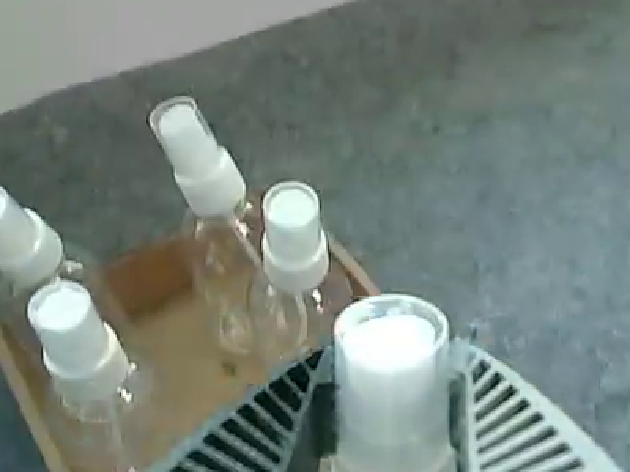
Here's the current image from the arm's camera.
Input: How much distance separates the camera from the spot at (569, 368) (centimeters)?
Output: The estimated depth of the spot at (569, 368) from the camera is 35 centimeters.
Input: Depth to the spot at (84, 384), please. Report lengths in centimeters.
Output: The estimated depth of the spot at (84, 384) from the camera is 23 centimeters.
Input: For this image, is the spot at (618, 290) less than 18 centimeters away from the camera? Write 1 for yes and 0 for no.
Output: 0
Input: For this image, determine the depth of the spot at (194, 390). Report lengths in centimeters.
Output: From the lens, the spot at (194, 390) is about 34 centimeters away.
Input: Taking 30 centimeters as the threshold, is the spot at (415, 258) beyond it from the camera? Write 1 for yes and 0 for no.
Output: 1
